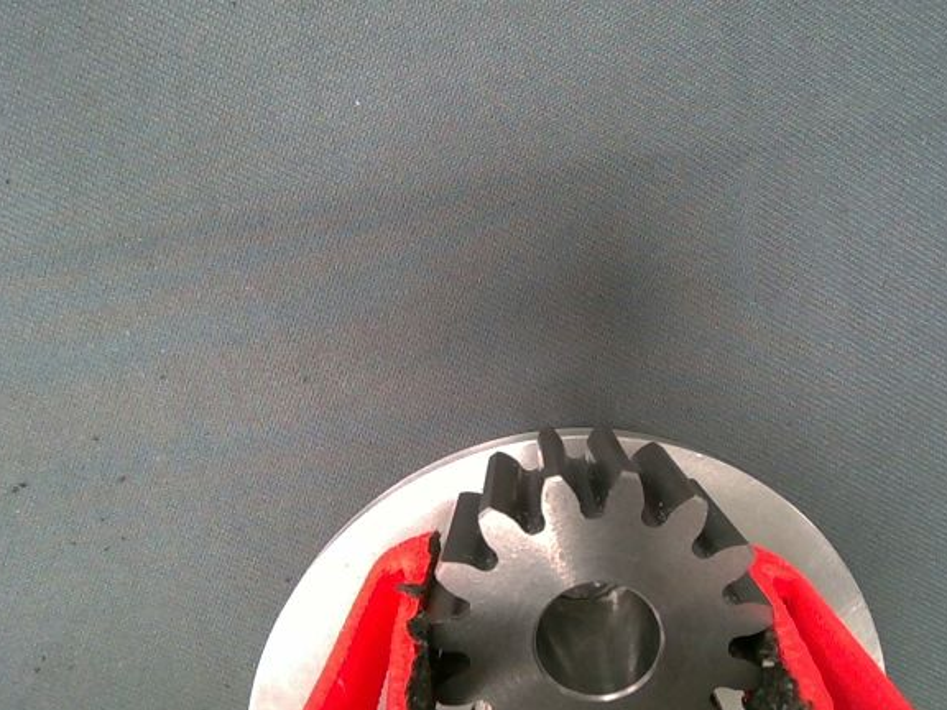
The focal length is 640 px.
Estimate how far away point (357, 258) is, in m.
0.13
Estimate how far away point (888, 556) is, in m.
0.15
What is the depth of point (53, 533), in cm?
13.1
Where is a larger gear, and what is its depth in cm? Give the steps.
Pixel: (595, 566)
Endpoints: (451, 594), (767, 626)
Size in pixels = √((767 − 451)² + (626 − 594)²) = 318 px
True size ≈ 3.8 cm
Distance = focal length × true size / size in pixels = 640 × 3.8 / 318 = 7.6 cm
